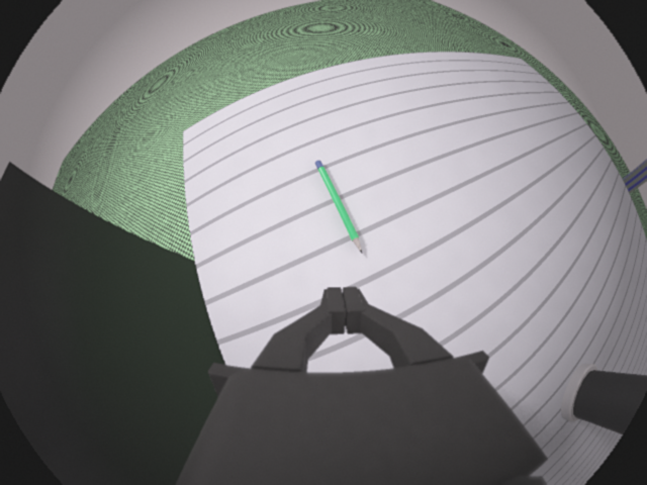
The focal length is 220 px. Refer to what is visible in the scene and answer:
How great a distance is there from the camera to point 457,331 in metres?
0.178

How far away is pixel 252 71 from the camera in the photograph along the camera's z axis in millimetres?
1420

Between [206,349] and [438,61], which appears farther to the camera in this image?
[206,349]

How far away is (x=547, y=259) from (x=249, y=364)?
1.238 feet

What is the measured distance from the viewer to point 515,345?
0.160 meters

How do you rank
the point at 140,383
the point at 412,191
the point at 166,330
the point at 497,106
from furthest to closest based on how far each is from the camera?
the point at 166,330
the point at 140,383
the point at 497,106
the point at 412,191

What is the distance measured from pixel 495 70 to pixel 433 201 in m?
0.496

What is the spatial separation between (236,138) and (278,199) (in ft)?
0.448

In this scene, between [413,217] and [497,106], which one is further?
[497,106]

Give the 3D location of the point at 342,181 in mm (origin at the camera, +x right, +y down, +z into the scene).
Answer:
(21, -68, 240)

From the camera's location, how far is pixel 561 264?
6.85 inches

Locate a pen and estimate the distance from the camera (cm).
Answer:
[339, 204], 22.3 cm

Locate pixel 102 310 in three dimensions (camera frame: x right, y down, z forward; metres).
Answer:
(-0.463, 0.143, 0.282)

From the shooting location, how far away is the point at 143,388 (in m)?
0.286

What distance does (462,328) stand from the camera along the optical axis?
17.8cm

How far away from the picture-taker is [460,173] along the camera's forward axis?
0.228 metres

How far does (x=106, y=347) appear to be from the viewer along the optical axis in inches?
9.93

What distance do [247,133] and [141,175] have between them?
5.217ft
